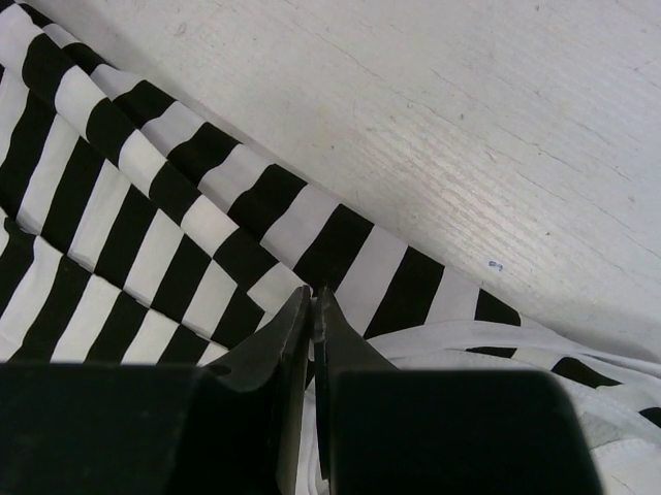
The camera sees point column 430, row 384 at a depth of 0.033 m.
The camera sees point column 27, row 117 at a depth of 0.223 m.
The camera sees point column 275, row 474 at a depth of 0.070 m.
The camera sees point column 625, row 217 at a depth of 0.180 m.
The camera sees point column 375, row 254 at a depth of 0.199 m.
